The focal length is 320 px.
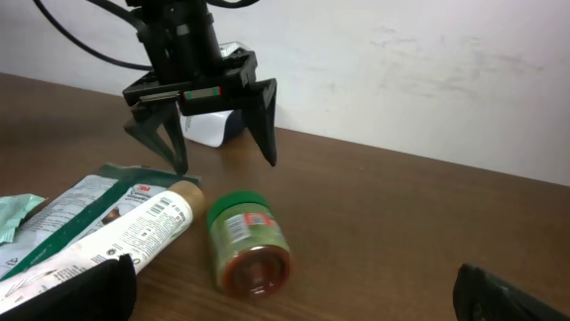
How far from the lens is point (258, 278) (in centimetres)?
27.7

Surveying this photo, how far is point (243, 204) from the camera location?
302mm

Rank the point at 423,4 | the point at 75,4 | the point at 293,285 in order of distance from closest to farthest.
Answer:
the point at 293,285 < the point at 423,4 < the point at 75,4

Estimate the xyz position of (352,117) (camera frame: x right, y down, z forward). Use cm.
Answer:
(12.7, -8.1, 60.8)

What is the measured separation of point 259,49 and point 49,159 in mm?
384

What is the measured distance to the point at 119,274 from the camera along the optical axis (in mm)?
88

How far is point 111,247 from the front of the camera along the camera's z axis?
0.282 metres

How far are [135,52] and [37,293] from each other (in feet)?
1.871

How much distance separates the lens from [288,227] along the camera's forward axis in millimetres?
383

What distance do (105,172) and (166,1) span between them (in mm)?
290

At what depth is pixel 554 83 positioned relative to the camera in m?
0.499

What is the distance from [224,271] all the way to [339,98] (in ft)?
1.398

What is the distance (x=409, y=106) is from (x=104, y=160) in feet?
1.669

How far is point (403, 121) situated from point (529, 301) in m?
0.553

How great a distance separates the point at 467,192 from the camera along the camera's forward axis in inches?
19.61

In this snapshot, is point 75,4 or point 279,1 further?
point 75,4

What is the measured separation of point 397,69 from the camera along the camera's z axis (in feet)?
1.812

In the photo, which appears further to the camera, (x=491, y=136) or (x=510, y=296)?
(x=491, y=136)

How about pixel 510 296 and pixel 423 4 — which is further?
pixel 423 4

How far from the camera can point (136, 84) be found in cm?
27.6

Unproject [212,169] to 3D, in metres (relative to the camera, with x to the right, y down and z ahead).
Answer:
(-0.108, 0.014, 0.483)

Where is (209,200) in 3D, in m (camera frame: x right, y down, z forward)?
(-0.097, 0.052, 0.415)

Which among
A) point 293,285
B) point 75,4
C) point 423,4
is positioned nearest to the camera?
point 293,285
